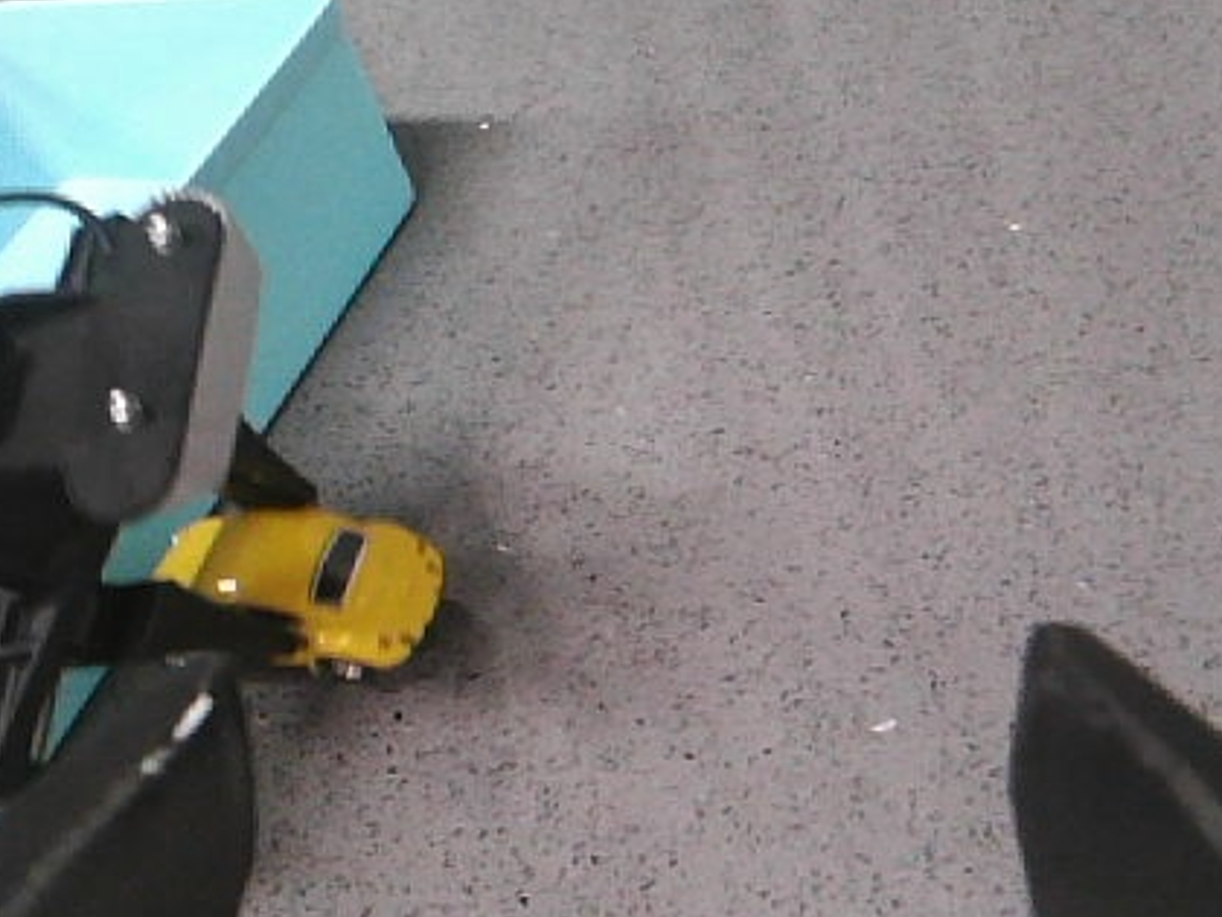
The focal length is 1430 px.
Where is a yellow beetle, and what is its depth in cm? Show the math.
Pixel: (362, 583)
Opposite edges: (164, 560), (435, 612)
Span in pixels = sqrt((435 - 164)**2 + (612 - 560)**2) = 276 px
Real span ~ 8.5 cm
Distance from the camera = focal length * real span / span in pixels = 1430 * 8.5 / 276 = 44.0 cm
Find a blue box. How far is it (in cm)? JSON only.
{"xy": [240, 109], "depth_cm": 51.4}
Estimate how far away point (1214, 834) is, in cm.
8.1
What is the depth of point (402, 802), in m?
0.418
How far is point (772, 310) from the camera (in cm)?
50.8
